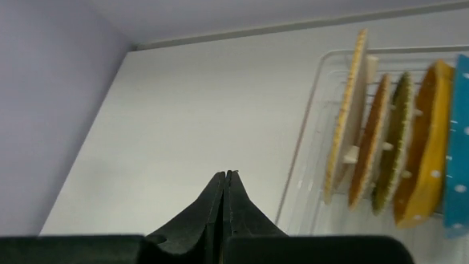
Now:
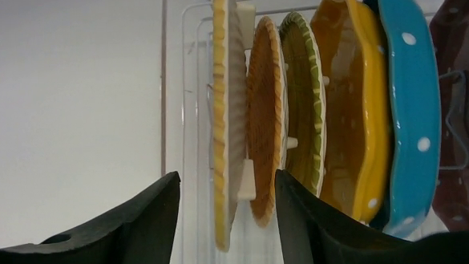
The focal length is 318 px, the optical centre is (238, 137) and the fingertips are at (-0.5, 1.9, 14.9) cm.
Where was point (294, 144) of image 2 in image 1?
[388, 147]
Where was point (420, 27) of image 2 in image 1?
out of view
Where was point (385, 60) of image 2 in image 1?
[452, 85]
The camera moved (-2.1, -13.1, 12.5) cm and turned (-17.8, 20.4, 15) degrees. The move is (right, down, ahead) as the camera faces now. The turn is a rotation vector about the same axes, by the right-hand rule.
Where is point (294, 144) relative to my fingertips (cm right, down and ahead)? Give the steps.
In image 1: (388, 147)
Lens distortion: small
Corrected for the turn = (388, 147) rotated by (17.8, -20.4, -15) degrees = (255, 26)
Disparity in y = 26 - 144 = -118 px
Pixels from centre = 26 - 137 = -111 px
Depth = (focal length * move down - pixels from centre * move ahead) / disparity = (318 * (-13.1) - (-111) * 12.5) / (-118) = (-4165.8 - (-1387.5)) / (-118) = -2778.3 / (-118) = 23.5 cm
Right of the camera = (x - centre x) * depth / focal length = (294 - 238) * 23.5 / 318 = 4.1 cm
Down from the camera = (y - centre y) * depth / focal length = (144 - 137) * 23.5 / 318 = 0.5 cm
Offset = (right, down, depth) - fingertips = (4.1, 0.5, 23.5) - (-0.5, 1.9, 14.9) = (4.6, -1.4, 8.6) cm
Is that point where the fingertips would close? no
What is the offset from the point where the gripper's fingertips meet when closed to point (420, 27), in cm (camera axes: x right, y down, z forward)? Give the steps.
In image 1: out of view, so can't triangulate
Depth by eye ≈ 17.3 cm
Right of the camera ≈ 10.1 cm
Down from the camera ≈ -6.0 cm
Offset = (right, down, depth) - fingertips = (10.1, -6.0, 17.3) - (-0.5, 1.9, 14.9) = (10.6, -7.9, 2.4) cm
Is that point where the fingertips would close? no
